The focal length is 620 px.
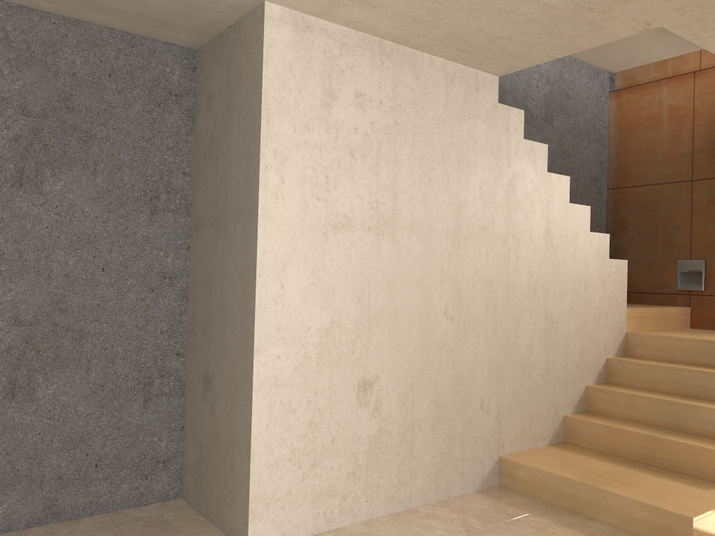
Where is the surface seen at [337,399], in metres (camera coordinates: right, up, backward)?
(-0.10, -0.65, -3.07)

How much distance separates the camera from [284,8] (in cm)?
288

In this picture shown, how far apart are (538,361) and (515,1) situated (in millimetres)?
2255

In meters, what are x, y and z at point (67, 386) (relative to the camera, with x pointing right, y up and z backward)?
(-1.44, -0.59, -3.07)

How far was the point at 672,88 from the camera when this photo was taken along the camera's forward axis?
5.43 m

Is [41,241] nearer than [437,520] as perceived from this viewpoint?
Yes

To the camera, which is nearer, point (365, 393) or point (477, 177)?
point (365, 393)

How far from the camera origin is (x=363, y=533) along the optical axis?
3026 mm

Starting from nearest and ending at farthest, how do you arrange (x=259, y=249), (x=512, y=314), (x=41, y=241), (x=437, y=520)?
(x=259, y=249)
(x=41, y=241)
(x=437, y=520)
(x=512, y=314)

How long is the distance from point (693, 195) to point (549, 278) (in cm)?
209

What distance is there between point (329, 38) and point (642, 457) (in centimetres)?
302

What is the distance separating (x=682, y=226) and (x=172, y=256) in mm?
4284

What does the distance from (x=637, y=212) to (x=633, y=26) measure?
301cm

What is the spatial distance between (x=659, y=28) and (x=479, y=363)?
2.29 meters

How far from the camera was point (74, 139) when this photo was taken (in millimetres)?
3083

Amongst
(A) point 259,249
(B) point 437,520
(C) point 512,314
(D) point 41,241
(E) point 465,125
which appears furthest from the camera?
(C) point 512,314

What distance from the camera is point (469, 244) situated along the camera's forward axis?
11.9 ft

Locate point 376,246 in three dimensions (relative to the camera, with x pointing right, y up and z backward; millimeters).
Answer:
(96, 110, -3212)

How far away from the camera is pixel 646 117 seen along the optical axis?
18.4ft

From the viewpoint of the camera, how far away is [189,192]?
344 centimetres

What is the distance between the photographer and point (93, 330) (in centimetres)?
314

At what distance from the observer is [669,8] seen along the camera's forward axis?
2770mm

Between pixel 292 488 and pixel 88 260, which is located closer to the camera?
pixel 292 488
